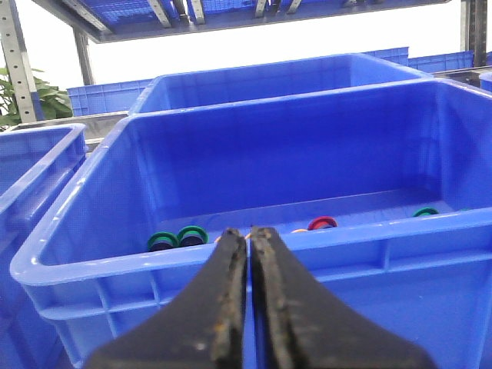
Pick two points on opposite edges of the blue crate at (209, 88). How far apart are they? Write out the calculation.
Real size: about 42.4 cm
Edges: (139, 96), (397, 64)
Size in pixels = sqrt((397 - 139)^2 + (96 - 64)^2) = 260 px
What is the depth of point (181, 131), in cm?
49.3
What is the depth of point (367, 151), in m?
0.532
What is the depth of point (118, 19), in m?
1.699
